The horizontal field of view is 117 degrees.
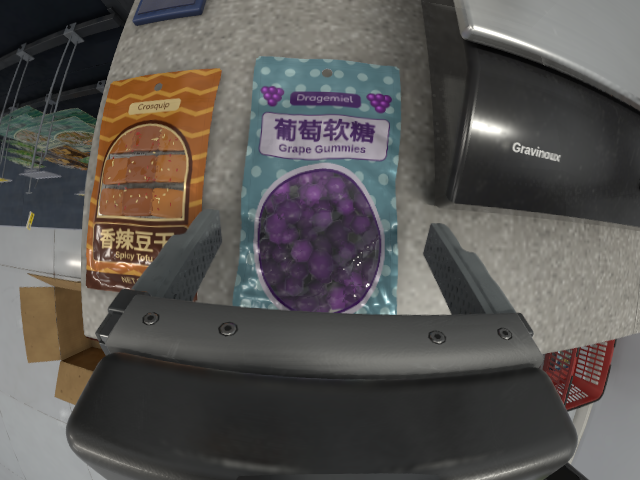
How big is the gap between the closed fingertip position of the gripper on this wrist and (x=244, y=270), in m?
0.06

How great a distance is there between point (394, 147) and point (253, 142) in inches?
3.66

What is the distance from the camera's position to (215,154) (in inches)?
8.84

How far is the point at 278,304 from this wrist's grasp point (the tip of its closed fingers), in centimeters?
5.4

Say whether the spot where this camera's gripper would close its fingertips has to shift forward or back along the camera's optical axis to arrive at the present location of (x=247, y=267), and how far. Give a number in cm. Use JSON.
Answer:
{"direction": "forward", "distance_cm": 2.3}

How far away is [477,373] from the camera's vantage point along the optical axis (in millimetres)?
63

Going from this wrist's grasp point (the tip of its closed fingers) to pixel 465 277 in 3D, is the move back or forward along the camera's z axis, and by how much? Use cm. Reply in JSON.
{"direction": "back", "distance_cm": 4.7}

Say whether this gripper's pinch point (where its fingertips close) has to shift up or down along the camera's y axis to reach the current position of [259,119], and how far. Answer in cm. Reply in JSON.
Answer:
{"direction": "up", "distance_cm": 7.8}

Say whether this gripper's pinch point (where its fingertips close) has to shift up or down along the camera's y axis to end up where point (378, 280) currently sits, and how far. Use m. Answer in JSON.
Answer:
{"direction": "down", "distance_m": 0.029}

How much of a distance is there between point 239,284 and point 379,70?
7.24 inches

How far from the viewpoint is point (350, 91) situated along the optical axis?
0.686 feet

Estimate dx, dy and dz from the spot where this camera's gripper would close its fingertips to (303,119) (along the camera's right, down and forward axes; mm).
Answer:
(-14, -77, 36)

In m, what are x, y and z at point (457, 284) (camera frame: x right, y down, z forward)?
(0.058, 0.019, 0.122)

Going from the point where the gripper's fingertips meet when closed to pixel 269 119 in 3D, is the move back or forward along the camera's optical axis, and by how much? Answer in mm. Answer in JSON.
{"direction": "forward", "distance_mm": 36}

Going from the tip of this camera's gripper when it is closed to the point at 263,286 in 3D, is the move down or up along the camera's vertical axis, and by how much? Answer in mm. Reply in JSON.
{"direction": "down", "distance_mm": 32}

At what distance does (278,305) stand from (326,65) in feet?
0.57

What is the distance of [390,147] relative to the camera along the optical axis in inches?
7.73

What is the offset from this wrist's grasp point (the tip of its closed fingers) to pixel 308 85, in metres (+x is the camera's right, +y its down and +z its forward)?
(-0.011, -0.108, 0.045)

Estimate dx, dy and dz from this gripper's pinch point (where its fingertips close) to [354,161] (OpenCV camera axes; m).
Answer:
(0.019, -0.045, 0.028)

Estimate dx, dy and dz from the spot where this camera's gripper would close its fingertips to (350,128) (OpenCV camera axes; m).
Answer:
(0.017, -0.069, 0.032)
